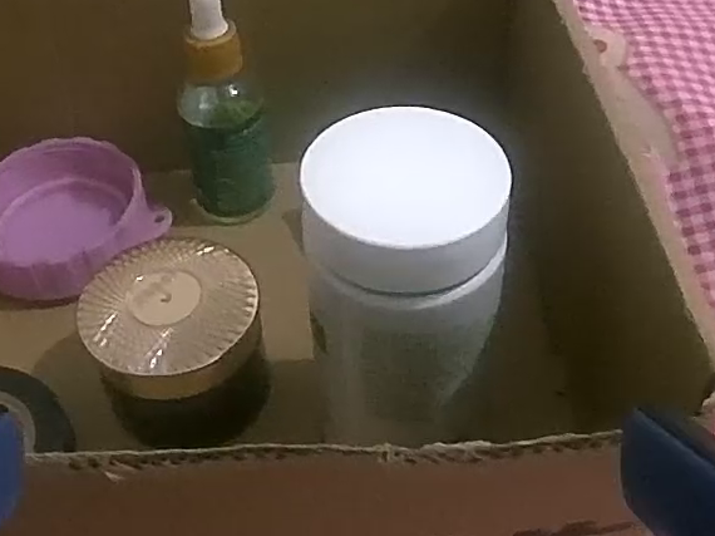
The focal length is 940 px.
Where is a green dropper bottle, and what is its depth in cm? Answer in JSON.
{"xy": [223, 138], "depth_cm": 33.6}
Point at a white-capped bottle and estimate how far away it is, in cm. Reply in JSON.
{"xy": [405, 264], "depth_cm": 20.7}
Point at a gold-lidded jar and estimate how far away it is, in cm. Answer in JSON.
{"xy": [171, 320], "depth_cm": 27.1}
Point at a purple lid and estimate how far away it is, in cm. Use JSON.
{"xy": [60, 220], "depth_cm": 35.8}
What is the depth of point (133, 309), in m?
0.276
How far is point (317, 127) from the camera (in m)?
0.376
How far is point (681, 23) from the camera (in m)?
0.432
